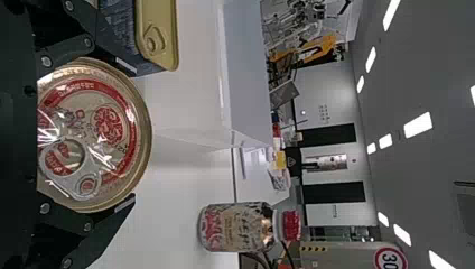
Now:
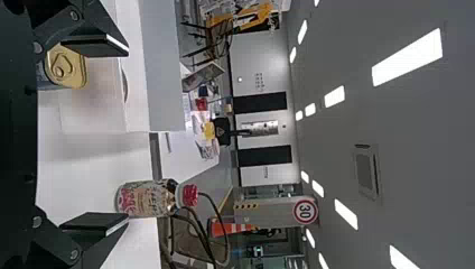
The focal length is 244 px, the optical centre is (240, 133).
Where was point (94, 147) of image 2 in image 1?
[179, 156]
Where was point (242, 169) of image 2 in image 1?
[308, 207]
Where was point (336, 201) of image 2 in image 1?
[431, 253]
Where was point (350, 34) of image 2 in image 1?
[433, 54]
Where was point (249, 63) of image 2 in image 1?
[312, 95]
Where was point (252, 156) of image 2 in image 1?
[318, 192]
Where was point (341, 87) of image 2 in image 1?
[426, 114]
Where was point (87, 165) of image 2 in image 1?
[171, 176]
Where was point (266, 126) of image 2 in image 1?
[333, 160]
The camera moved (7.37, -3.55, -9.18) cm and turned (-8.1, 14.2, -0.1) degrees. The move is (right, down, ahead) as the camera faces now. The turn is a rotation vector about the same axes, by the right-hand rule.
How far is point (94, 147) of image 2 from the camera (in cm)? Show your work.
In image 1: (179, 156)
Lens distortion: small
With the camera's turn undone = (179, 156) rotated by (8.1, -14.2, 0.1) degrees = (109, 122)
Parallax in y = 122 - 147 = -25 px
Pixels from centre = 122 - 133 = -11 px
Depth = (focal length * move down - pixels from centre * move ahead) / parallax = (244 * (-3.55) - (-11) * (-9.18)) / (-25) = (-866.2 - 100.98) / (-25) = -967.18 / (-25) = 38.7 cm
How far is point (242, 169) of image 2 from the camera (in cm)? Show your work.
In image 1: (308, 207)
Lens distortion: small
With the camera's turn undone = (308, 207) rotated by (8.1, -14.2, 0.1) degrees = (245, 169)
Parallax in x = 245 - 242 = 3 px, too small to triangulate
Depth: about 829.5 cm
